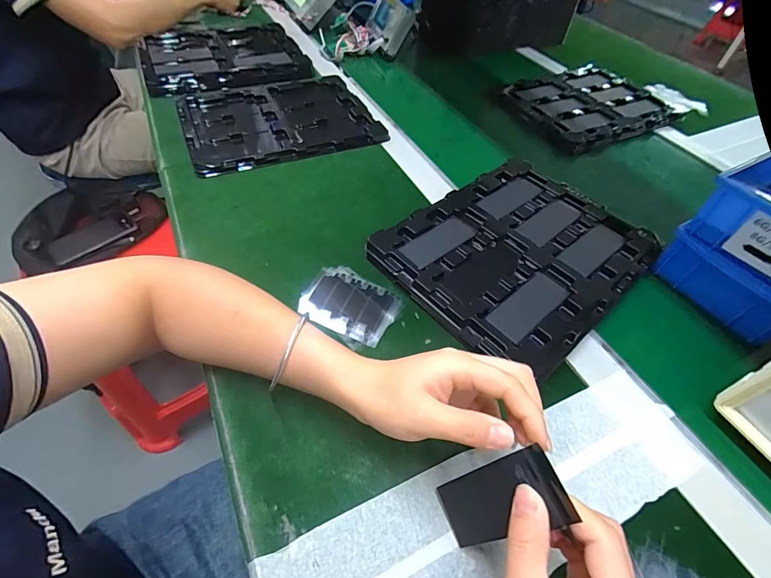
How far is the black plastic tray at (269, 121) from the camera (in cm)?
60.2
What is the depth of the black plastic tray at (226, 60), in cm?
74.0
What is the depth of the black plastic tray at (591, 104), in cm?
68.2
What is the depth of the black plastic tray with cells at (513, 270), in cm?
42.4
